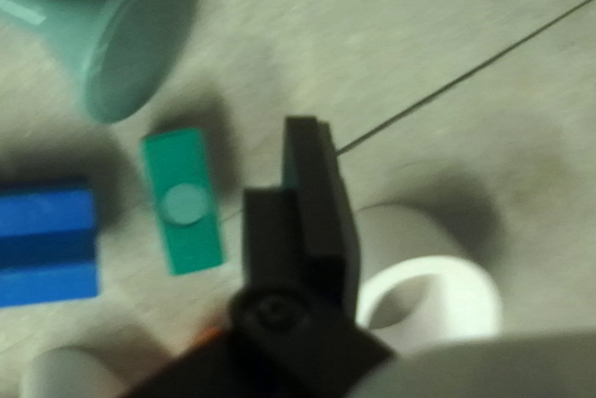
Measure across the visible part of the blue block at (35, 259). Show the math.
Actual size ~ 3.9 cm
Edge pixels: (28, 185), (40, 302)
Size in pixels = sqrt((40 - 28)**2 + (302 - 185)**2) = 118 px
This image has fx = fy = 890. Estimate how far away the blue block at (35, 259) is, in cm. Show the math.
Depth = focal length * actual size / size in pixels = 890 * 3.9 / 118 = 29.4 cm
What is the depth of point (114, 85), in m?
0.272
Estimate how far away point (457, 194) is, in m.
0.351
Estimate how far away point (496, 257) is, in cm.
36.6
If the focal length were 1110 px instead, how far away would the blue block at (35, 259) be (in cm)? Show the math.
Depth = focal length * actual size / size in pixels = 1110 * 3.9 / 118 = 36.7 cm
